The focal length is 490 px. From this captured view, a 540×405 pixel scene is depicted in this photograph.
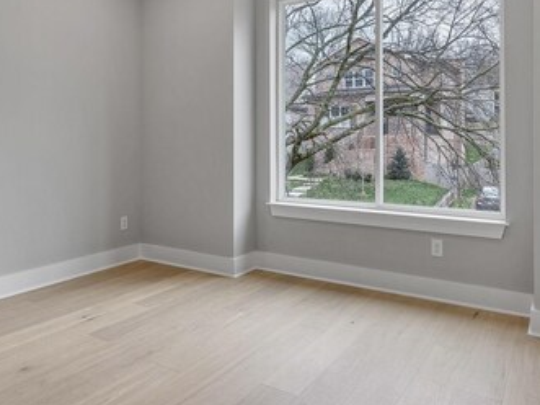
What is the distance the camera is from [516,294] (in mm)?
3249

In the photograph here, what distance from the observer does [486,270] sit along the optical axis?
10.9 ft

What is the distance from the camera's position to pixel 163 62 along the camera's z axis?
4.26 metres

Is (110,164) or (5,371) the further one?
(110,164)

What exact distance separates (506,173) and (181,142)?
2.55 meters

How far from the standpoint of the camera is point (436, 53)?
3443mm

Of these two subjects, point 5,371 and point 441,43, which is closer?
point 5,371

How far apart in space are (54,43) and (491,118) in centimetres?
327

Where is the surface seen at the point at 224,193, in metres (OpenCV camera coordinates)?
(-0.39, -0.09, 4.04)

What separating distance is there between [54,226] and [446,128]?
305 centimetres

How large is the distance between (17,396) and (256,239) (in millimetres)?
2366

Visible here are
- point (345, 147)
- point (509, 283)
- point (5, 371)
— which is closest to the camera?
point (5, 371)

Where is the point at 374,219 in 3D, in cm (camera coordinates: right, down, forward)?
(76, 11, 366)

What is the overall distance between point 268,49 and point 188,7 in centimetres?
80

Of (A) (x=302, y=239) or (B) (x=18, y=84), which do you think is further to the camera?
(A) (x=302, y=239)

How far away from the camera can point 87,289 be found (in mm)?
3686

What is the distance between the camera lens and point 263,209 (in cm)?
424

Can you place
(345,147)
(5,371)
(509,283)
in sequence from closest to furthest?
(5,371) → (509,283) → (345,147)

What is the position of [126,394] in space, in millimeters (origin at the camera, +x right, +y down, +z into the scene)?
(-647, 845, 2260)

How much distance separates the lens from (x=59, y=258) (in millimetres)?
3873

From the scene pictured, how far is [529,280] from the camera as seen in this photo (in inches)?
126

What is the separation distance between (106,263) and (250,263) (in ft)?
4.11

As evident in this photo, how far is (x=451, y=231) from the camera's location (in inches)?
133
